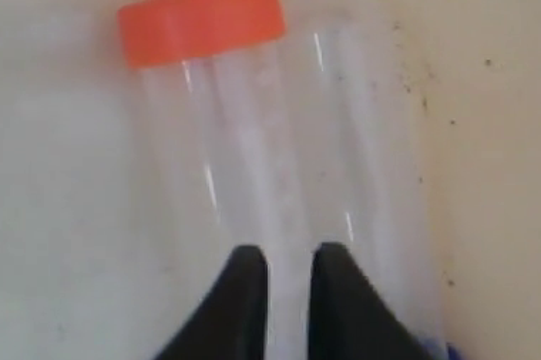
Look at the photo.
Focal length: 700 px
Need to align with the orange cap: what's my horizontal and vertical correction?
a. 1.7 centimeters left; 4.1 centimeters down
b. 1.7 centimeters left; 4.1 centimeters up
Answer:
b
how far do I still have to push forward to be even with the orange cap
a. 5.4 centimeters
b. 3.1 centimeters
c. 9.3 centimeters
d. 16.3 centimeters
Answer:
b
